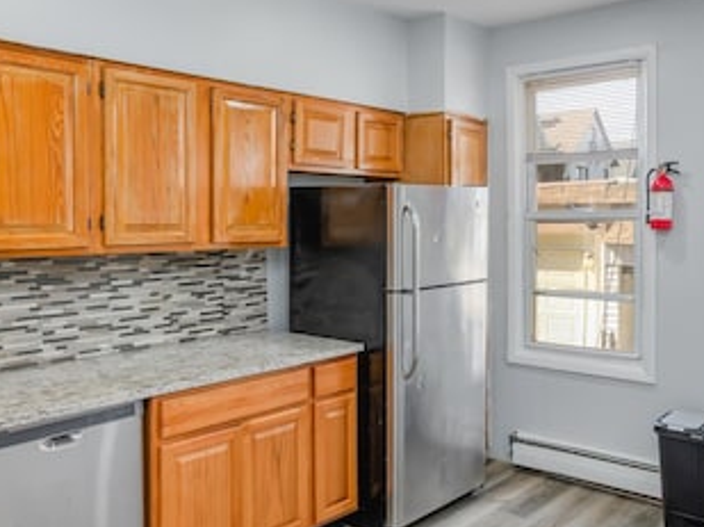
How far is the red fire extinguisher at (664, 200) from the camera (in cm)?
379.1
